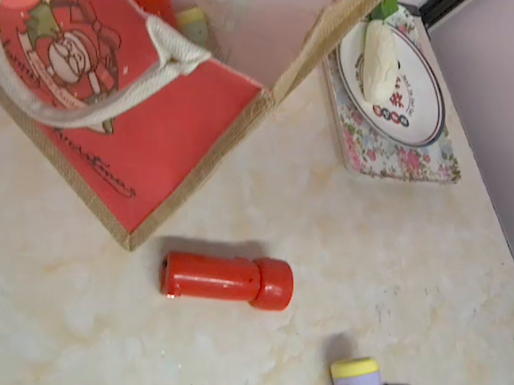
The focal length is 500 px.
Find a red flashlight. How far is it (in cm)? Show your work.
Pixel: (256, 282)
Edge pixels: (162, 274), (292, 286)
Size in the image = √((292 − 162)² + (286 − 274)²) = 131 px
Real size ≈ 12.3 cm
Depth = focal length × real size / size in the image = 500 × 12.3 / 131 = 46.9 cm
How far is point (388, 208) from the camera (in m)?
0.638
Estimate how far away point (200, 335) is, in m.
0.447
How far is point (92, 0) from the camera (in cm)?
29.1
